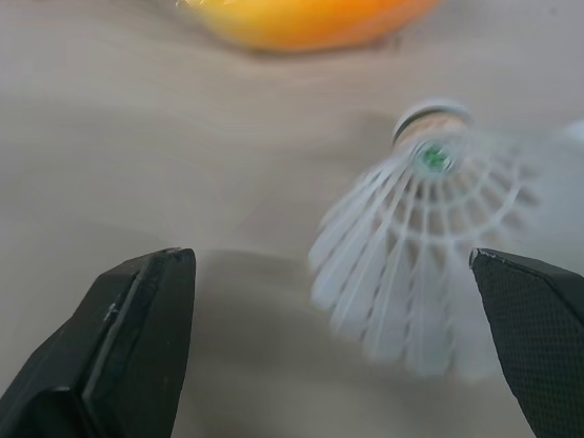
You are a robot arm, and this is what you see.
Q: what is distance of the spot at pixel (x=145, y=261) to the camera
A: Around 7.7 cm
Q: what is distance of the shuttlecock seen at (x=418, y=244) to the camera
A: Around 10.8 cm
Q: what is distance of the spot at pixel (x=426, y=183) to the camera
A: Around 11.4 cm
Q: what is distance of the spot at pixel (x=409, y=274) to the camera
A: Around 10.5 cm
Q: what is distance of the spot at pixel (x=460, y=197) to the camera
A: Around 11.4 cm
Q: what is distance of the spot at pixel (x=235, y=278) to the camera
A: Around 10.3 cm
